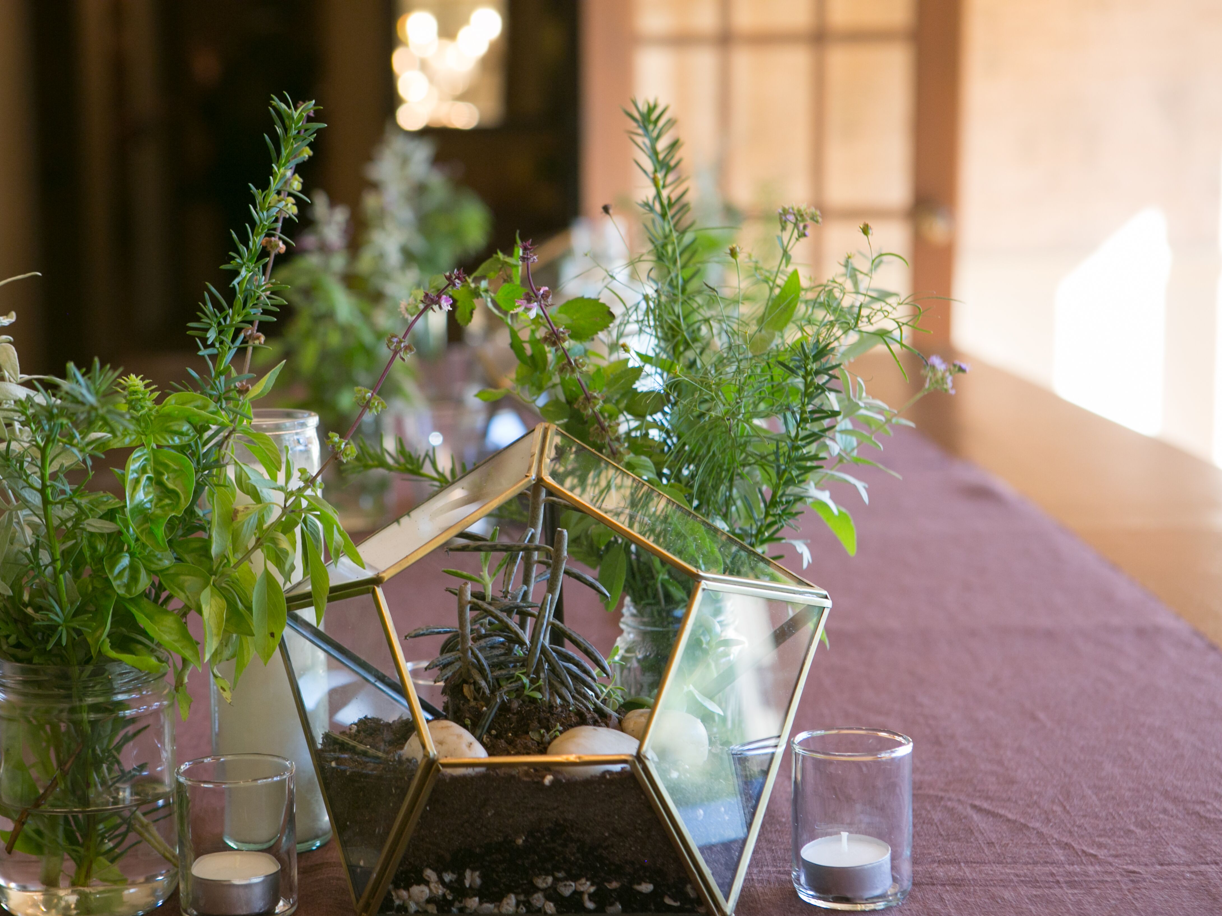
Query: Is distance camera to the clear glass votive holder at (853,818) smaller than 50 cm? Return a boolean.
Result: False
Query: Is the gap between the camera and the white pebble at (447,745) smaller than 40 cm? Return a boolean.
Result: False
Query: How far from the camera would you say the white tea light candle at (234,884) is?
Result: 86.0 cm.
Query: What's the depth to the geometric glass terrarium at (520,709)?
Result: 85.9 cm.
Query: Pixel (83,564) is how far from the camera?
Result: 84.5 cm.
Query: How far back from the lens is pixel (1182,808)?
Result: 98.0 cm.
Query: please estimate depth for pixel (715,436)
Result: 94.1 cm.
Query: quick q: pixel (460,782) under 100 cm from the cam? Return a boolean.
Result: True
